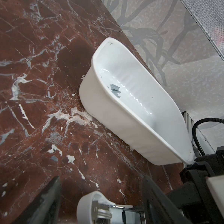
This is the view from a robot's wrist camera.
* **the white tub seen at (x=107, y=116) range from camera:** 7.4 inches.
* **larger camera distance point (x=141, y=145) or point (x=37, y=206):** Point (x=141, y=145).
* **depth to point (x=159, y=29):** 22.1 inches.
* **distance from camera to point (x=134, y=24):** 23.3 inches.
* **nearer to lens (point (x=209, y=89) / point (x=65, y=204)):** Point (x=65, y=204).
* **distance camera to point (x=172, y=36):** 21.7 inches.
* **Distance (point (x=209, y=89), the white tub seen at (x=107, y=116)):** 22.4 inches.
